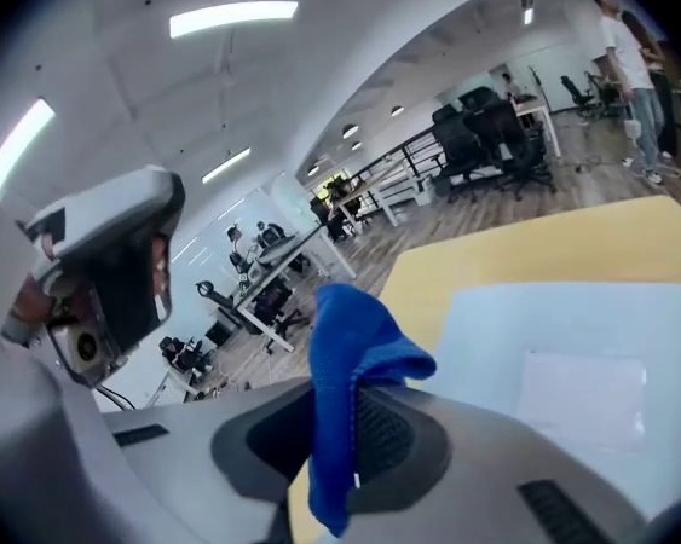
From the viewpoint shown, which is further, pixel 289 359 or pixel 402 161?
pixel 402 161

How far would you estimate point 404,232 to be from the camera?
7.996 ft

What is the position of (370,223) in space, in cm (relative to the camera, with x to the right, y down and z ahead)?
(64.5, -105.2, 384.5)

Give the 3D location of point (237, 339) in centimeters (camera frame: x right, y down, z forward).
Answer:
(-206.8, 132.2, 322.9)

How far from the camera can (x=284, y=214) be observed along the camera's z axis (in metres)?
4.89

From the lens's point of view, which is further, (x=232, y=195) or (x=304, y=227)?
(x=304, y=227)

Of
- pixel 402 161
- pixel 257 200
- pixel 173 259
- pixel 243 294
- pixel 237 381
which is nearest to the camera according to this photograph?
pixel 243 294

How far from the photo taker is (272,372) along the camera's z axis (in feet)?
5.41

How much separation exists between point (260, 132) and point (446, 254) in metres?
5.48

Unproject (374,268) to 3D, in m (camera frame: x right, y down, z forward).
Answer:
(0.408, -0.038, 2.180)

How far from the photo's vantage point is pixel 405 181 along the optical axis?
3308 millimetres

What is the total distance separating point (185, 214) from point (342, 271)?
4233mm

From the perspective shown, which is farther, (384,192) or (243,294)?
(384,192)

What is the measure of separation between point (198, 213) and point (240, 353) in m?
3.61

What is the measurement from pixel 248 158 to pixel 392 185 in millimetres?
3696

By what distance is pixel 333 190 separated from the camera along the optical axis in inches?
136.18

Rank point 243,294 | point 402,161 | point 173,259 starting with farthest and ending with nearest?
point 173,259
point 402,161
point 243,294

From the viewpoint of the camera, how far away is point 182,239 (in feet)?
11.96

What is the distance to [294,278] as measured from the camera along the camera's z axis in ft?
12.78

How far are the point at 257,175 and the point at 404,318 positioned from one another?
536.9 centimetres

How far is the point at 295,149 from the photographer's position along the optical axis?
415.3 cm

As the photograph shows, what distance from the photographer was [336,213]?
12.399 ft

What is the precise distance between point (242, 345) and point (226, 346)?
966mm
